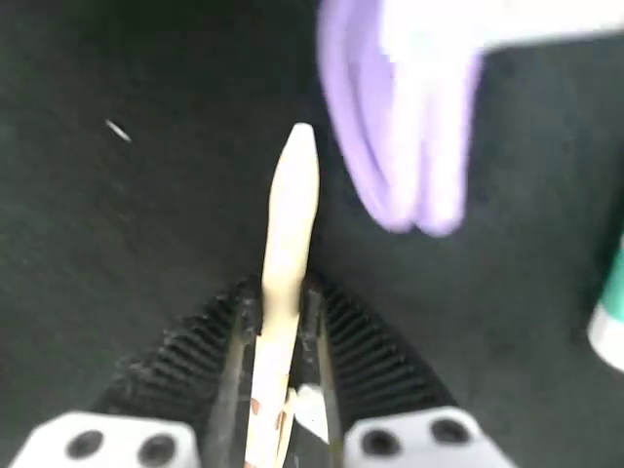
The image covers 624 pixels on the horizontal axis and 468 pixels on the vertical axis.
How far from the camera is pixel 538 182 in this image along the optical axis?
10.7 centimetres

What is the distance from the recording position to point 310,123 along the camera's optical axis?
103 millimetres

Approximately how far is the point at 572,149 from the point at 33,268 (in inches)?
5.80

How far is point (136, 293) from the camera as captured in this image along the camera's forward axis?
0.13 metres

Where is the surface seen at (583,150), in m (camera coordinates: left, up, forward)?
(-0.064, 0.018, 0.102)

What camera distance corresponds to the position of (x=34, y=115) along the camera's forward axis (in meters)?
0.11

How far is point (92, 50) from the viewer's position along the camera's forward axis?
0.10 meters

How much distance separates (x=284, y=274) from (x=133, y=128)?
5.3 centimetres

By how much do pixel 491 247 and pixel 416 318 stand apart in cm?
3.0

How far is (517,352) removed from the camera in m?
0.13

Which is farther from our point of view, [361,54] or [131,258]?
[131,258]

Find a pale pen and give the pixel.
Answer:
[285,244]

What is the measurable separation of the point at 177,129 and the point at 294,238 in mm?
40

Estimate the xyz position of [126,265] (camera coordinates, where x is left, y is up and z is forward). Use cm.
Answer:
(5.2, -1.0, 12.8)

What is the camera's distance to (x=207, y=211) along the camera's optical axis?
117 mm

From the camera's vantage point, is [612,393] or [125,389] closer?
[125,389]

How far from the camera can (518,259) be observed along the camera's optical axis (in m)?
0.12

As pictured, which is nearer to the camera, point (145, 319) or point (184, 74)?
point (184, 74)
